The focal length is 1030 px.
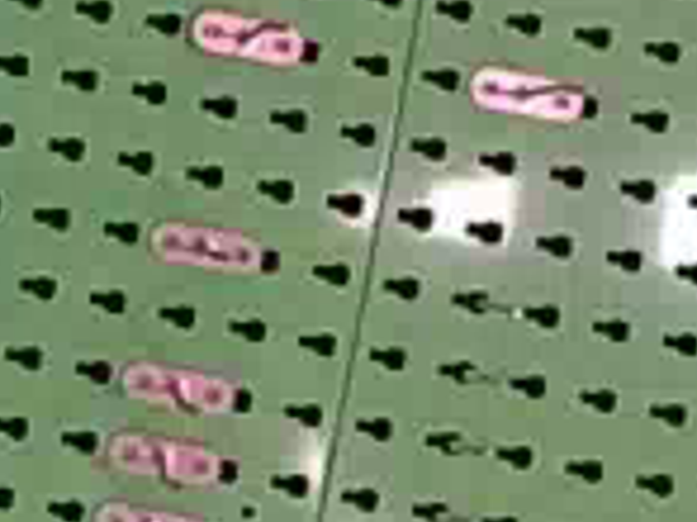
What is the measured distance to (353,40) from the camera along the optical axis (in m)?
0.727

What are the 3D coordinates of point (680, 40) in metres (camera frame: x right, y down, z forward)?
(0.225, -0.156, 0.773)

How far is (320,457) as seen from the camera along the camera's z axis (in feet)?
2.424

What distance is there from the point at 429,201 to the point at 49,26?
0.957 feet

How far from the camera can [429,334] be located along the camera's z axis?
750 mm

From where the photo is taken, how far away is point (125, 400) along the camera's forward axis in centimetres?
70.9

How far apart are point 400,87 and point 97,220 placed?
0.760ft

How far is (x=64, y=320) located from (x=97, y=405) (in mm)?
64

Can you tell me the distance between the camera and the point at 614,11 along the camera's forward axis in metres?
0.763

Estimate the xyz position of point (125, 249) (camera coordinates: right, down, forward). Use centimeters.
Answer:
(-15.4, -0.7, 70.0)

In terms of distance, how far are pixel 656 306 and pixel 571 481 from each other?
0.443ft

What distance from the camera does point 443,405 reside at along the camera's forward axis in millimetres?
755

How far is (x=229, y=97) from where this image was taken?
0.727 metres

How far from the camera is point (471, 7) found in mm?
743

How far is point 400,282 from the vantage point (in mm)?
771

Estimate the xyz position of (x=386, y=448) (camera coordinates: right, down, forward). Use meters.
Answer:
(0.022, 0.128, 0.748)

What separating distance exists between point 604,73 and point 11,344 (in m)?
0.455

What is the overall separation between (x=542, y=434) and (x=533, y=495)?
0.141 ft
